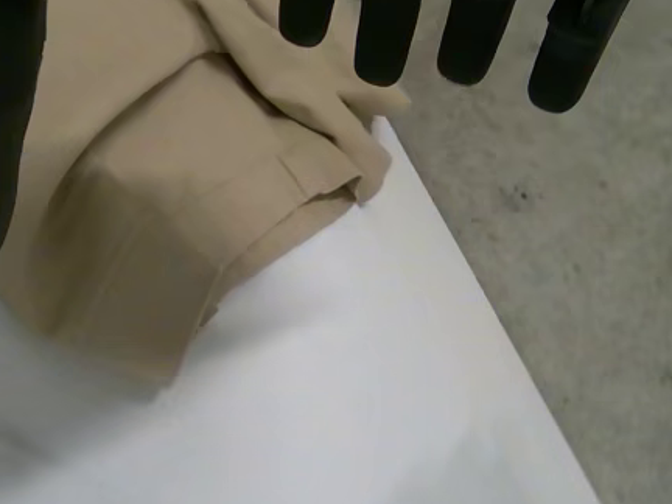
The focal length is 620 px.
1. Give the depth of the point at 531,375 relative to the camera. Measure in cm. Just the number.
60.5
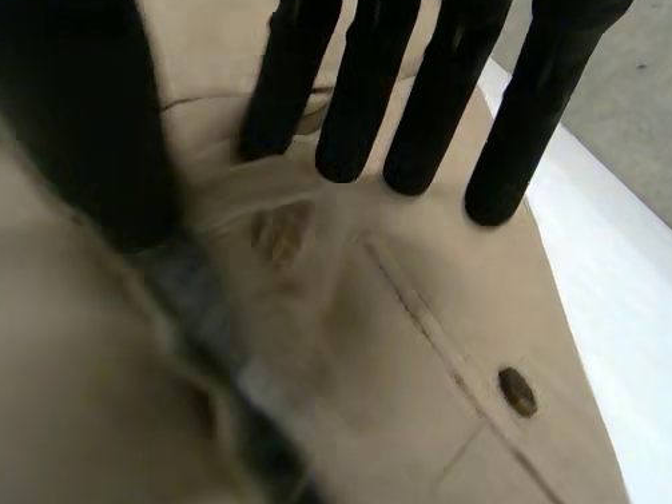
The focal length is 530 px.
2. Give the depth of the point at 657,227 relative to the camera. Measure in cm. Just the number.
54.6
